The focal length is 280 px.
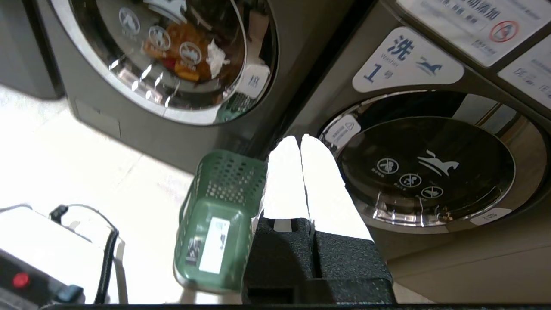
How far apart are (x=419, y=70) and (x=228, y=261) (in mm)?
828

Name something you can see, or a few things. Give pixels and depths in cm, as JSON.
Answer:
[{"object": "green perforated plastic laundry basket", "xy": [217, 215], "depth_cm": 107.3}]

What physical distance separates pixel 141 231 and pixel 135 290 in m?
0.181

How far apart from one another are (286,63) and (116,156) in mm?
762

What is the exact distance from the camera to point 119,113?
0.931 m

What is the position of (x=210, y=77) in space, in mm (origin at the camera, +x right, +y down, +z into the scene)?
(-163, -196, 718)

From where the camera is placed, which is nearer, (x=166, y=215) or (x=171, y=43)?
(x=171, y=43)

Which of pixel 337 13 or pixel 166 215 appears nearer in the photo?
pixel 337 13

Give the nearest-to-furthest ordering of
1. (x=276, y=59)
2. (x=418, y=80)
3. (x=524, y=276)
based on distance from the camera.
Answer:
(x=418, y=80), (x=276, y=59), (x=524, y=276)

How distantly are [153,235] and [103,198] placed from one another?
207mm

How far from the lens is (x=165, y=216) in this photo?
39.52 inches

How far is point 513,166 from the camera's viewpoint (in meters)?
0.625

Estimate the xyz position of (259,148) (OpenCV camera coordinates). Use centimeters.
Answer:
(-4.9, -2.4, 90.7)

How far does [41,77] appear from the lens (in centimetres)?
95.0

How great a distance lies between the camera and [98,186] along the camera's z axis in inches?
38.12

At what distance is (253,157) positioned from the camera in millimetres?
945

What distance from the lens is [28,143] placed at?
958 mm

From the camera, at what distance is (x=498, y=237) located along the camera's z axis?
838 mm
